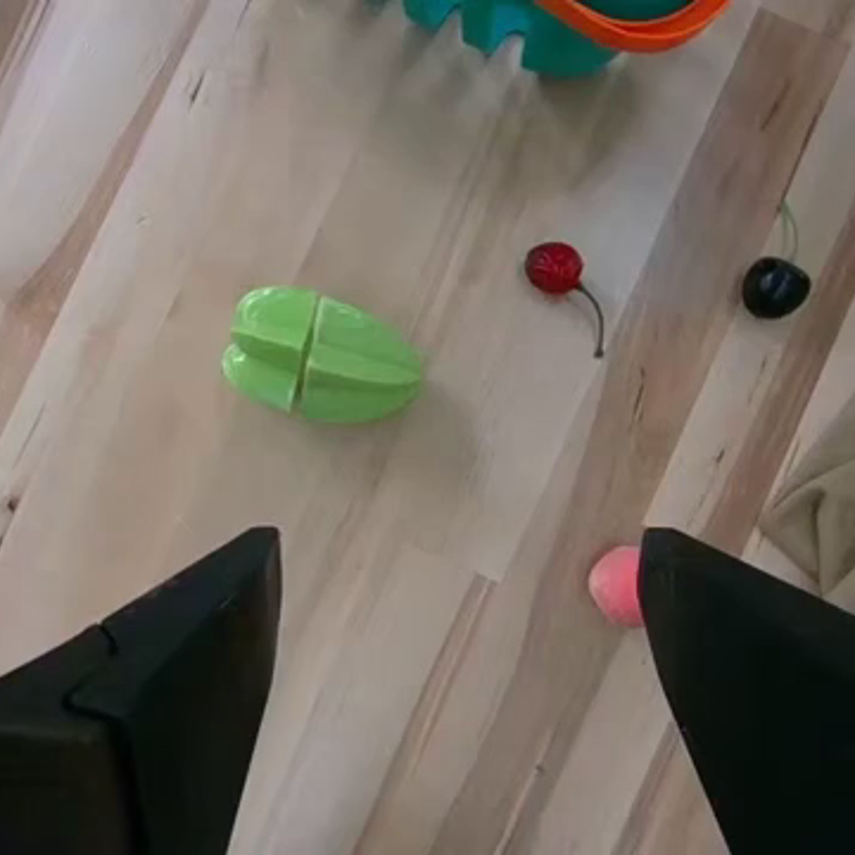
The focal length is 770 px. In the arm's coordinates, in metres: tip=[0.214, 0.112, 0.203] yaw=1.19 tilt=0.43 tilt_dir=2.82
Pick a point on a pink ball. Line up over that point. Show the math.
Pink ball: at (616, 573)
Spot straight below the gripper: (449, 520)
Gap right in the picture: about 0.066 m
Gap up in the picture: about -0.021 m
Picture right, in the arm's axes = (cos(yaw), sin(yaw)) = (cos(1.19), sin(1.19)) = (0.372, 0.928)
Picture up, in the arm's axes = (-sin(yaw), cos(yaw)) = (-0.928, 0.372)
Move = gap right * picture right + gap up * picture up = 0.066 * (0.372, 0.928) + (-0.021) * (-0.928, 0.372) = (0.044, 0.053) m
Target = tip + move = (0.214, 0.112) + (0.044, 0.053) = (0.258, 0.165) m
Length of the move = sqrt(0.044^2 + 0.053^2) = 0.069 m
Lined up to begin with (within 0.02 m)? 0.069 >= 0.02, so no
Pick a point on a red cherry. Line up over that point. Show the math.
Red cherry: at (552, 264)
Spot straight below the gripper: (449, 520)
Gap right in the picture: about 0.043 m
Gap up in the picture: about 0.105 m
Picture right, in the arm's axes = (cos(yaw), sin(yaw)) = (cos(1.19), sin(1.19)) = (0.372, 0.928)
Picture up, in the arm's axes = (-sin(yaw), cos(yaw)) = (-0.928, 0.372)
Move = gap right * picture right + gap up * picture up = 0.043 * (0.372, 0.928) + 0.105 * (-0.928, 0.372) = (-0.081, 0.079) m
Target = tip + move = (0.214, 0.112) + (-0.081, 0.079) = (0.133, 0.191) m
Length of the move = sqrt((-0.081)^2 + 0.079^2) = 0.113 m
Lined up to begin with (within 0.02 m)? 0.113 >= 0.02, so no
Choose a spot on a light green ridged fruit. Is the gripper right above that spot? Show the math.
Light green ridged fruit: at (319, 359)
Spot straight below the gripper: (449, 520)
Gap right in the picture: about -0.049 m
Gap up in the picture: about 0.061 m
Picture right, in the arm's axes = (cos(yaw), sin(yaw)) = (cos(1.19), sin(1.19)) = (0.372, 0.928)
Picture up, in the arm's axes = (-sin(yaw), cos(yaw)) = (-0.928, 0.372)
Move = gap right * picture right + gap up * picture up = -0.049 * (0.372, 0.928) + 0.061 * (-0.928, 0.372) = (-0.075, -0.023) m
Target = tip + move = (0.214, 0.112) + (-0.075, -0.023) = (0.139, 0.089) m
Length of the move = sqrt((-0.075)^2 + (-0.023)^2) = 0.078 m
Lined up (within 0.02 m)? 0.078 >= 0.02, so no
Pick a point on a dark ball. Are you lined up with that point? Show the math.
Dark ball: at (777, 286)
Spot straight below the gripper: (449, 520)
Gap right in the picture: about 0.133 m
Gap up in the picture: about 0.094 m
Picture right, in the arm's axes = (cos(yaw), sin(yaw)) = (cos(1.19), sin(1.19)) = (0.372, 0.928)
Picture up, in the arm's axes = (-sin(yaw), cos(yaw)) = (-0.928, 0.372)
Move = gap right * picture right + gap up * picture up = 0.133 * (0.372, 0.928) + 0.094 * (-0.928, 0.372) = (-0.038, 0.158) m
Target = tip + move = (0.214, 0.112) + (-0.038, 0.158) = (0.176, 0.270) m
Length of the move = sqrt((-0.038)^2 + 0.158^2) = 0.163 m
Lined up (within 0.02 m)? 0.163 >= 0.02, so no
